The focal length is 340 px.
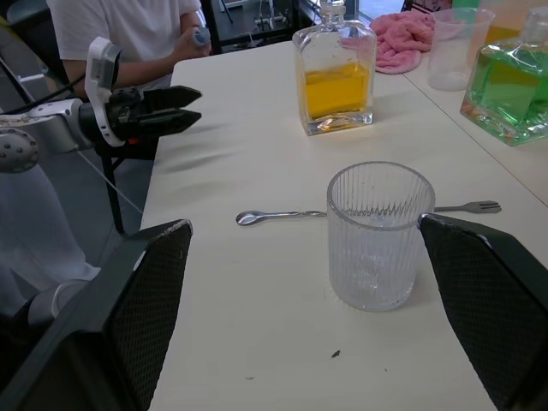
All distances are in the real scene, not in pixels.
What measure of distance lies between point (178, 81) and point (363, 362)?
577mm

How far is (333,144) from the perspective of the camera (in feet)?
1.387

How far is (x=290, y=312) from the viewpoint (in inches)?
10.37

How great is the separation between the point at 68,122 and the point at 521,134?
20.28 inches

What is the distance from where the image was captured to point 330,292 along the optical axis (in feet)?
0.896

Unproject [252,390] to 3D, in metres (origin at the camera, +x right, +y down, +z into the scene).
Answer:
(-0.015, 0.126, 0.223)

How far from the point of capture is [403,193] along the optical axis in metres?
0.235

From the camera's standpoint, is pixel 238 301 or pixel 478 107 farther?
pixel 478 107

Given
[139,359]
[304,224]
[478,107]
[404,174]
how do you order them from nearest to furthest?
[139,359] < [404,174] < [304,224] < [478,107]

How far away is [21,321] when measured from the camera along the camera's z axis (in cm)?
40.4

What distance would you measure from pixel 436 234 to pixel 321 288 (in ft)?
0.629

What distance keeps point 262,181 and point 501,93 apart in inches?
11.20

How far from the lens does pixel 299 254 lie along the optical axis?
30.3cm

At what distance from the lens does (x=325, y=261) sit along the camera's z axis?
0.295 meters

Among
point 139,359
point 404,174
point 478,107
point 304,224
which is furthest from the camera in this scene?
point 478,107

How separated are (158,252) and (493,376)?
0.078 m

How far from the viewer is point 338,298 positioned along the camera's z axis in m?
0.269

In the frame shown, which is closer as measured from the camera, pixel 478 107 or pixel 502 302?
pixel 502 302

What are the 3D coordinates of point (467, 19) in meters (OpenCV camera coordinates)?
(0.266, -0.252, 0.456)

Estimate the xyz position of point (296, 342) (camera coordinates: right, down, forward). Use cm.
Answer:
(1.6, 10.2, 24.5)

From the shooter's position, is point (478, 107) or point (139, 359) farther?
point (478, 107)

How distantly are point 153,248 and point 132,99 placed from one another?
373mm

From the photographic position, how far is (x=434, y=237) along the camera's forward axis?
0.096 metres
